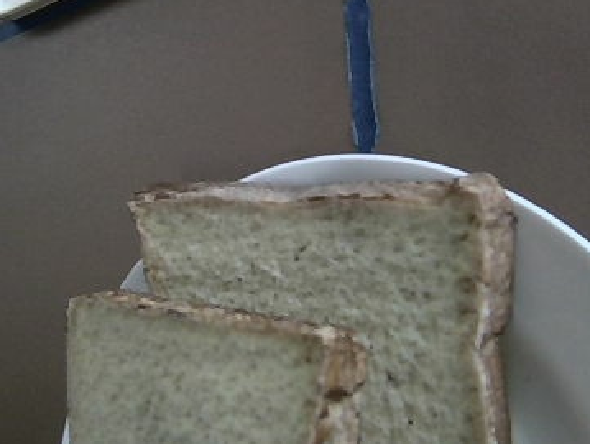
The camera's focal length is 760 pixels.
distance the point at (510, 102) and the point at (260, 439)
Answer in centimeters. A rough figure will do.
12cm
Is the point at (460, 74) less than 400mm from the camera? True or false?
True
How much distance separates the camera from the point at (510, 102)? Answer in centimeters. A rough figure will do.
23cm
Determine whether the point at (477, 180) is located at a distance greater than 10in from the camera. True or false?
False
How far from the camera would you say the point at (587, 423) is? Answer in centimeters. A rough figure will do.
18cm
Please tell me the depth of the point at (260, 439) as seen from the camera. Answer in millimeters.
163mm
